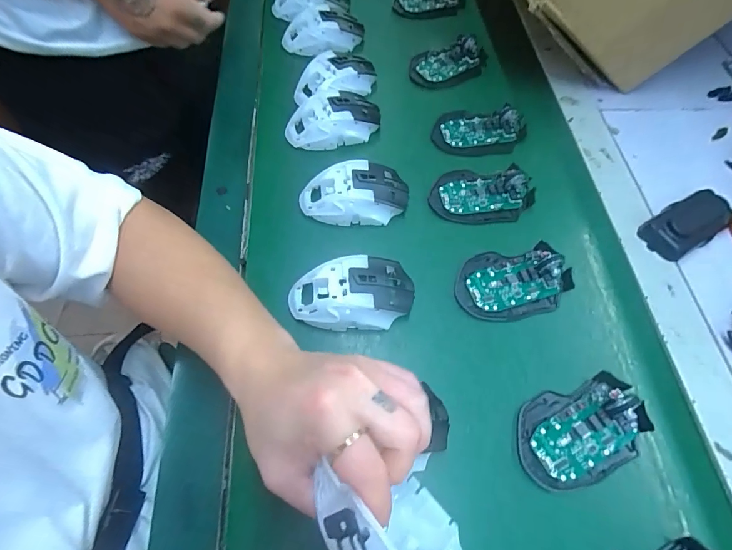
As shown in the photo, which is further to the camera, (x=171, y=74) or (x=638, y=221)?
(x=171, y=74)

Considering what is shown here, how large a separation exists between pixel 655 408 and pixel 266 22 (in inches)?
27.64

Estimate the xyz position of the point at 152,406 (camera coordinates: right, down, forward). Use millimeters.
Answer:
(-220, 135, 409)

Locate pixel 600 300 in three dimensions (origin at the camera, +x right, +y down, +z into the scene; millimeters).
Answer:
(235, 26, 400)

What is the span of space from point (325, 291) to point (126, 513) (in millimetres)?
249

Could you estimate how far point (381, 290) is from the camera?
0.367 metres

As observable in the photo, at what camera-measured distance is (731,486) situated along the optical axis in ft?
1.071

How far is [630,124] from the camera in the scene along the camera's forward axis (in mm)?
522

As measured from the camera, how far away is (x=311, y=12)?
56.3cm

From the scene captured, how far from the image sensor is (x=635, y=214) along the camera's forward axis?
0.452 meters

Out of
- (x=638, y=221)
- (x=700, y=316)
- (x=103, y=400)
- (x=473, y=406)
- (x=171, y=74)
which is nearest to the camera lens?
(x=103, y=400)

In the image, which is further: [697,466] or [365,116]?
[365,116]

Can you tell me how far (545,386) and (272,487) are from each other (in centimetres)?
24.9

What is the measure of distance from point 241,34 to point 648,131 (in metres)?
0.601

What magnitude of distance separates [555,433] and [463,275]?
6.37 inches

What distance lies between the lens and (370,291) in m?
0.364

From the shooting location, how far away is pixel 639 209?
45.4 cm

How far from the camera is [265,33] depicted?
621 mm

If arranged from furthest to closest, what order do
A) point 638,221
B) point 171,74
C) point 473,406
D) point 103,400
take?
point 171,74 > point 638,221 > point 473,406 > point 103,400

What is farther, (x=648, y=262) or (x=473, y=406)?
(x=648, y=262)

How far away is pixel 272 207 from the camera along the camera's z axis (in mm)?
533

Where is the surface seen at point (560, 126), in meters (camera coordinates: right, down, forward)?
(0.260, -0.198, 0.531)

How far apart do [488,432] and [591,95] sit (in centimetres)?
47.6
